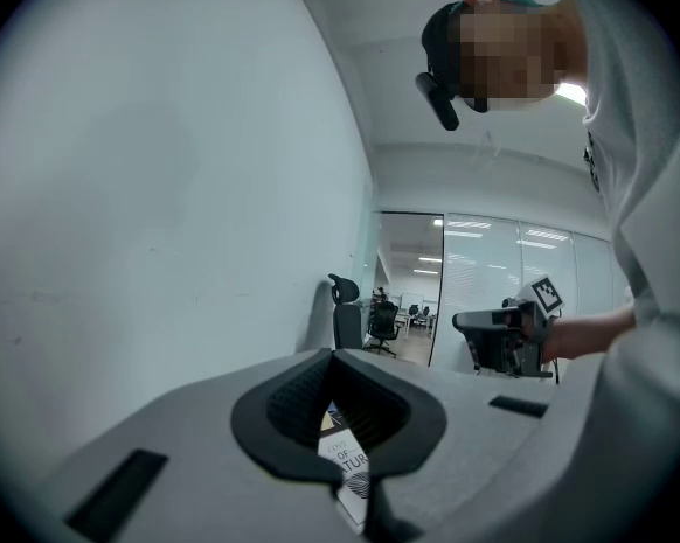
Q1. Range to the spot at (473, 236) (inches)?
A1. 82.3 in.

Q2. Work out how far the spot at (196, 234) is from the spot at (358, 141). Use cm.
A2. 163.1 cm.

